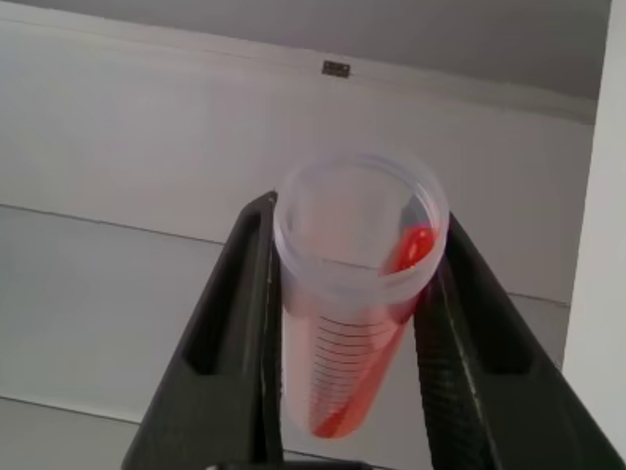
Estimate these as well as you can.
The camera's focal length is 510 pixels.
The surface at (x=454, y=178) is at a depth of 35.0 inches.
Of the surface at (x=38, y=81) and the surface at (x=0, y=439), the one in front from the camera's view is the surface at (x=38, y=81).
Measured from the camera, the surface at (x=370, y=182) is 4.2 inches away.
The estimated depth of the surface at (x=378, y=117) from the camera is 32.9 inches.
